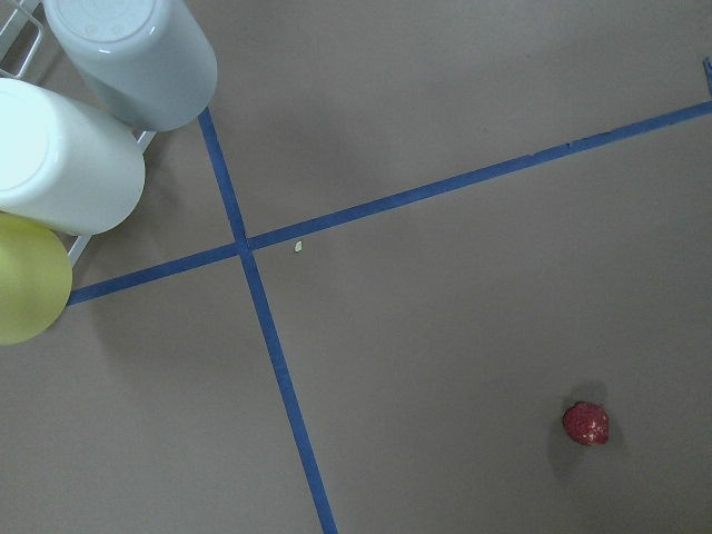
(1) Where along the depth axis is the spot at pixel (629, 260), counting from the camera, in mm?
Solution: 407 millimeters
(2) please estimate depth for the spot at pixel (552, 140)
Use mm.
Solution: 410 millimeters
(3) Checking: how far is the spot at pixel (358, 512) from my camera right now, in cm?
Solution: 38.2 centimeters
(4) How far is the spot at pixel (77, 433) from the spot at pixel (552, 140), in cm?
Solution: 42.1 centimeters
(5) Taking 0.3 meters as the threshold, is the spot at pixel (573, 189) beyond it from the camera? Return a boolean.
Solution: true
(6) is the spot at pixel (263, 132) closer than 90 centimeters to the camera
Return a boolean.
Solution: true
